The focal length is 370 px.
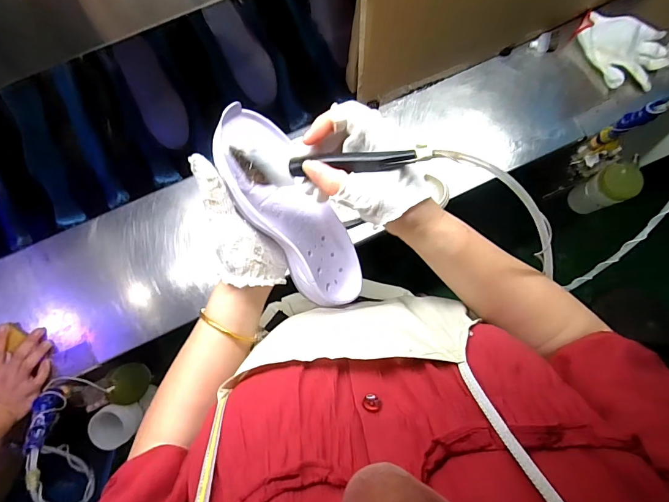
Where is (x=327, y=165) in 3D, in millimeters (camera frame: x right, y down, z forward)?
(-5, -65, 284)

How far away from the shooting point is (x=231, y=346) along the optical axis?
0.356m

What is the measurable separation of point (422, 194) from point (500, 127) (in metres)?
0.516

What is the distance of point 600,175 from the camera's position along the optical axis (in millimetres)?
737

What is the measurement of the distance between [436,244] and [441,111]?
19.48 inches

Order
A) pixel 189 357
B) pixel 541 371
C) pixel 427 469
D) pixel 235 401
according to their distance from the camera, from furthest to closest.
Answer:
pixel 189 357 → pixel 235 401 → pixel 541 371 → pixel 427 469

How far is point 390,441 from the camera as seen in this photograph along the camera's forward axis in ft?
0.749

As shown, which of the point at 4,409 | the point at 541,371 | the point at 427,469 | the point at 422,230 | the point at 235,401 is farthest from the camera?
the point at 4,409

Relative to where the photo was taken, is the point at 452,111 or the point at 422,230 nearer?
the point at 422,230

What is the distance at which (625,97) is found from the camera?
715mm

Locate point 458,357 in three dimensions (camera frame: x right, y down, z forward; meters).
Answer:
(0.085, 0.073, 0.252)

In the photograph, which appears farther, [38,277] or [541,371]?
[38,277]

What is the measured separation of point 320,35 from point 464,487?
82.2 cm

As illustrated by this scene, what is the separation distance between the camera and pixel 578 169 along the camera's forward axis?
2.486 feet

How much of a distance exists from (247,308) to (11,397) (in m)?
0.531

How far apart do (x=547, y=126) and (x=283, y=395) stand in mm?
713

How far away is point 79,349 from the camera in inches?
25.49

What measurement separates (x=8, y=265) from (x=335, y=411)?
0.709m

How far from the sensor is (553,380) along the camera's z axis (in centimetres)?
22.7

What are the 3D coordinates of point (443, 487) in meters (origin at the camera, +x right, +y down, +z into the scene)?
(0.060, 0.129, 0.200)

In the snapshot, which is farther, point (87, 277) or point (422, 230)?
point (87, 277)

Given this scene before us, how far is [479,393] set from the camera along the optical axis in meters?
0.229

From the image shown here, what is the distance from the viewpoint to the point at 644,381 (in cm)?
23.8
